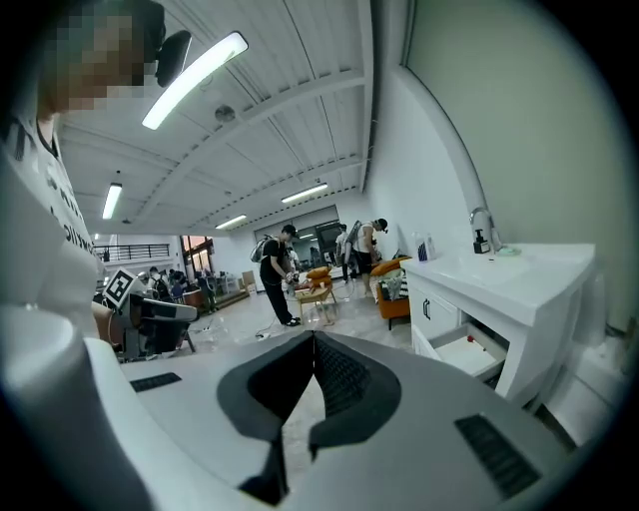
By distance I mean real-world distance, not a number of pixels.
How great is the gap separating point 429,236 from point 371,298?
1.83 m

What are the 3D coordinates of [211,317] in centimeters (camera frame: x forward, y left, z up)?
(338.4, 282.0, -156.4)

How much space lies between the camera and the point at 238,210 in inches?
152.82

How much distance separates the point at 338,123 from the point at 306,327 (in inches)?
126.94

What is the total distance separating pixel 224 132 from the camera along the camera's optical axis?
54.15 inches

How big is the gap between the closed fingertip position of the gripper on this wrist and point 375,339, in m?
1.64

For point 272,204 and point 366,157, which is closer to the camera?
point 366,157

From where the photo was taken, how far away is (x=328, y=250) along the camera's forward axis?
15.113ft

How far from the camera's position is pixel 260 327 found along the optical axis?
236.0 centimetres

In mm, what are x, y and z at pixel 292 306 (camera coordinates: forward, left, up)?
(3086, 533, -1012)

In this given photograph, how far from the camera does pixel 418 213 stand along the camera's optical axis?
1533 mm

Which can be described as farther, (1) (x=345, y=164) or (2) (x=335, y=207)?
(2) (x=335, y=207)

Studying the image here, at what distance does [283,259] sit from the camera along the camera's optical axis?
7.613 ft

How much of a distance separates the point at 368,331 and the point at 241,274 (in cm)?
450.4

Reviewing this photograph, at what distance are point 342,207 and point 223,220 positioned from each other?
12.241 ft

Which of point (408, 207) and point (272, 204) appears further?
point (272, 204)

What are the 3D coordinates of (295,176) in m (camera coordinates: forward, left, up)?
(3.155, 0.504, 1.890)

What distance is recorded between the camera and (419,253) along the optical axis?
92.5 centimetres

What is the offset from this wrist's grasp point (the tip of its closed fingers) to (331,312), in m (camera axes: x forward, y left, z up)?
(2.327, -0.254, -0.847)

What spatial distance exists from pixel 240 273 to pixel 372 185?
189.64 inches

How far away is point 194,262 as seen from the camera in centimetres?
436.4

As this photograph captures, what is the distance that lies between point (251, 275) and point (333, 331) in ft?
12.58

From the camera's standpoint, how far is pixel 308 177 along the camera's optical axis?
325.5 cm

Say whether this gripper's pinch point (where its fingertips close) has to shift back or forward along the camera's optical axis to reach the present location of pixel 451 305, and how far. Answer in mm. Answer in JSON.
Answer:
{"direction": "forward", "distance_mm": 401}

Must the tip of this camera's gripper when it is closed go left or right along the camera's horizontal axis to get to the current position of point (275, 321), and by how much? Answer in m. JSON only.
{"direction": "left", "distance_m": 0.737}

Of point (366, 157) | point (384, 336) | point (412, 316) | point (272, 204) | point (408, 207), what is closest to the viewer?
point (412, 316)

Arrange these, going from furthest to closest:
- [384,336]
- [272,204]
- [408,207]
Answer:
1. [272,204]
2. [408,207]
3. [384,336]
